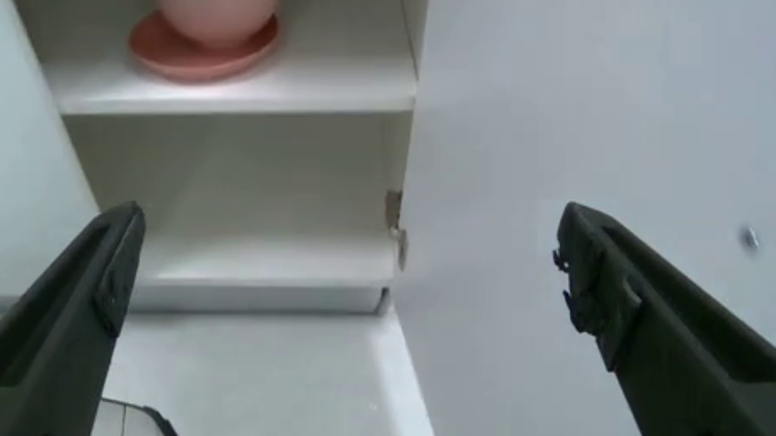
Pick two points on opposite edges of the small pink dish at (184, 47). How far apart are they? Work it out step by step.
Actual size ≈ 15.2 cm
Edges: (129, 45), (269, 51)
Size in the image = sqrt((269 - 129)^2 + (51 - 45)^2) = 140 px
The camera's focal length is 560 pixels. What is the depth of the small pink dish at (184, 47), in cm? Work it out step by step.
Depth = focal length * actual size / size in the image = 560 * 15.2 / 140 = 60.8 cm
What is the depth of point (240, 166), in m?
0.89
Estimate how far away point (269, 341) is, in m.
0.82
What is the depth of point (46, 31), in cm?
64.1
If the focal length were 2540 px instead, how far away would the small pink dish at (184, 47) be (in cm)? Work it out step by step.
Depth = focal length * actual size / size in the image = 2540 * 15.2 / 140 = 275.8 cm
